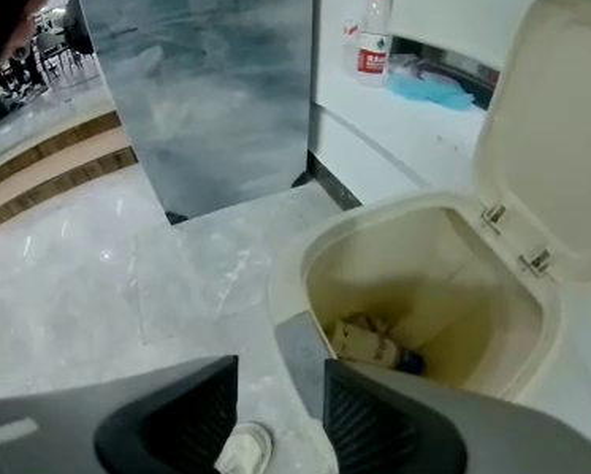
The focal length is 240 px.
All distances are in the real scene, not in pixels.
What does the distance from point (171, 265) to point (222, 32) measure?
62.2 cm

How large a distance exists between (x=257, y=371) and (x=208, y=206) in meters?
0.53

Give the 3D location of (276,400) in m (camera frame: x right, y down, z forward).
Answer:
(-0.036, 0.343, 0.442)

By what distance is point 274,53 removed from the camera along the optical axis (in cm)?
51.3

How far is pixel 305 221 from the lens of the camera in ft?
2.54

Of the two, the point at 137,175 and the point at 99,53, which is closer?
the point at 99,53

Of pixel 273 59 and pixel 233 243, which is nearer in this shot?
pixel 273 59

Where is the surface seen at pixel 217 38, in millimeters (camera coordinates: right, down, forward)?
(-167, -447, 433)

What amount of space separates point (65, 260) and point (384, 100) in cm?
109.4

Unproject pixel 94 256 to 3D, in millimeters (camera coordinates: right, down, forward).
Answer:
(-681, 62, 658)

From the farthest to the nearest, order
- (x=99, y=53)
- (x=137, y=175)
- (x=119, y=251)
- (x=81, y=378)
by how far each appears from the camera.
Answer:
(x=137, y=175)
(x=119, y=251)
(x=81, y=378)
(x=99, y=53)

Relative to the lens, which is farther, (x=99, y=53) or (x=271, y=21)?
(x=271, y=21)

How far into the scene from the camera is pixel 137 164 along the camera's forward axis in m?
1.02

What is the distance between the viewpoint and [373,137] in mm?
537

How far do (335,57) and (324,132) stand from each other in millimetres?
226

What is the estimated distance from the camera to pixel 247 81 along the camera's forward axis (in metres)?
0.54

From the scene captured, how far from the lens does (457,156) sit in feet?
1.17

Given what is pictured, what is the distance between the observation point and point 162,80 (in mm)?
444

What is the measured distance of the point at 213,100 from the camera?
1.759ft

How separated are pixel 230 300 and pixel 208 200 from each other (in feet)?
1.13

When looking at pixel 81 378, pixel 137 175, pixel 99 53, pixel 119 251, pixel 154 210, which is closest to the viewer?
pixel 99 53

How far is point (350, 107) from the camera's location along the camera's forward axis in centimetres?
56.9

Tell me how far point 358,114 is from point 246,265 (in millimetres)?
496
